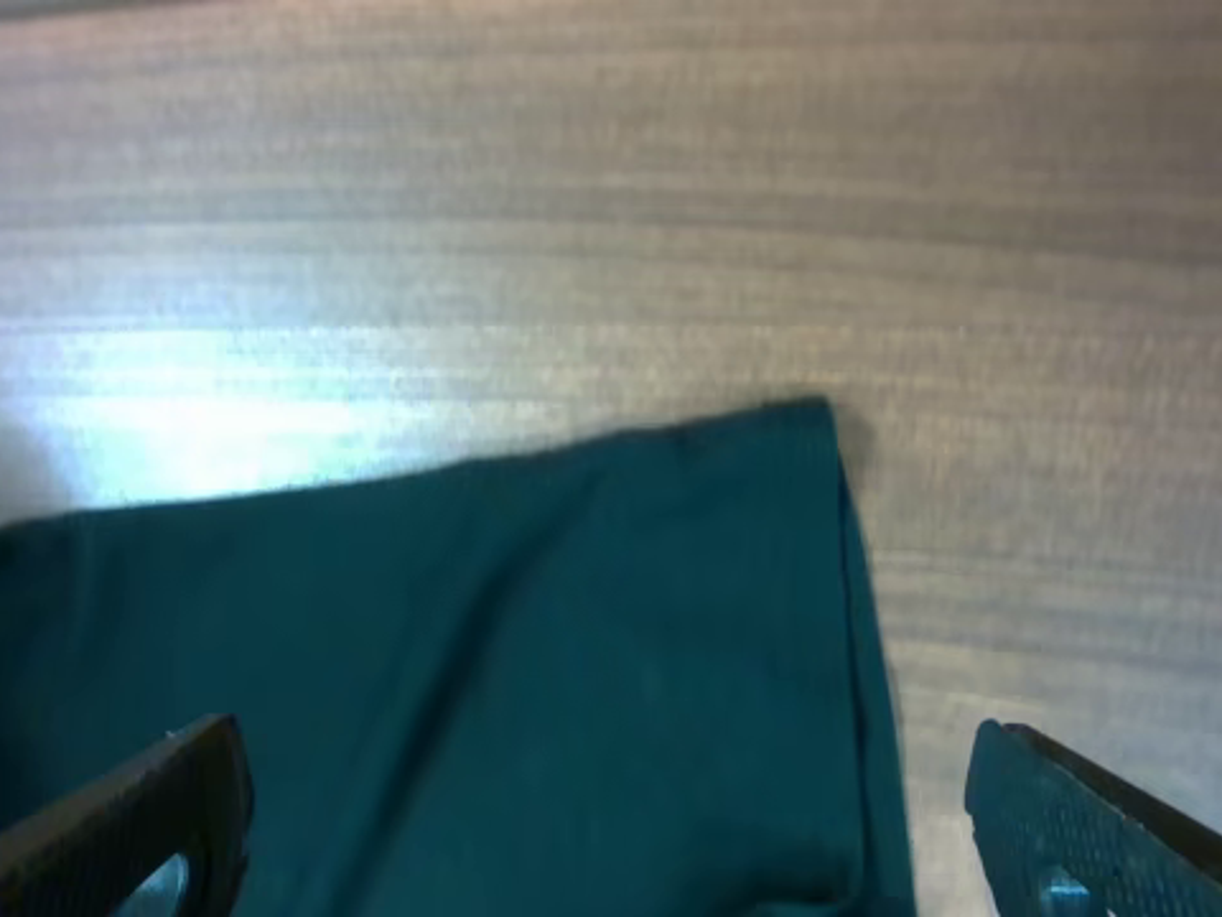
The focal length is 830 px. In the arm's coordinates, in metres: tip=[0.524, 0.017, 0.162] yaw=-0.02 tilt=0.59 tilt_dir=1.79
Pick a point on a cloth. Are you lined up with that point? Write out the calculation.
Cloth: at (535, 650)
Going straight down, the gripper lands at: (715, 644)
Gap right in the image ≈ -0.060 m
Gap up in the image ≈ -0.003 m
Image right, in the arm's axes = (cos(yaw), sin(yaw)) = (cos(-0.02), sin(-0.02)) = (1.000, -0.020)
Image up, in the arm's axes = (-sin(yaw), cos(yaw)) = (0.020, 1.000)
Move = gap right · image right + gap up · image up = -0.060 · (1.000, -0.020) + (-0.003) · (0.020, 1.000) = (-0.060, -0.002) m
New position = tip + move = (0.524, 0.017) + (-0.060, -0.002) = (0.464, 0.015) m
Distance to move = √((-0.060)² + (-0.002)²) = 0.060 m
Lined up (within 0.02 m)? 0.060 ≥ 0.02, so no
